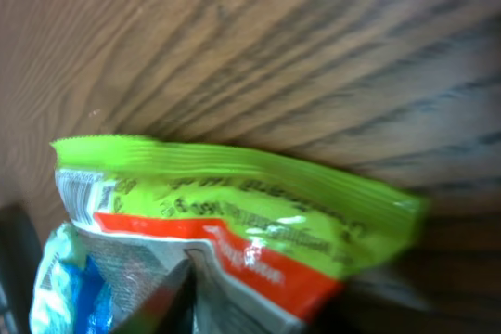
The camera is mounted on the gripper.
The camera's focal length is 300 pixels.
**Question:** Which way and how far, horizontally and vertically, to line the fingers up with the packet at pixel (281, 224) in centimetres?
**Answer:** right: 1.1 centimeters, up: 2.7 centimeters

